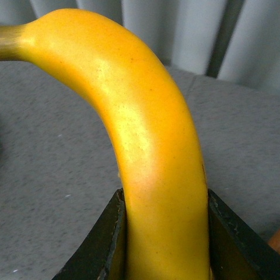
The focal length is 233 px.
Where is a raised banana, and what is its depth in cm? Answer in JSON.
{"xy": [147, 145], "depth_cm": 8.0}
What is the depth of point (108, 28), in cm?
9.1
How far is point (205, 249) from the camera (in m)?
0.082
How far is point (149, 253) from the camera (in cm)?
7.9
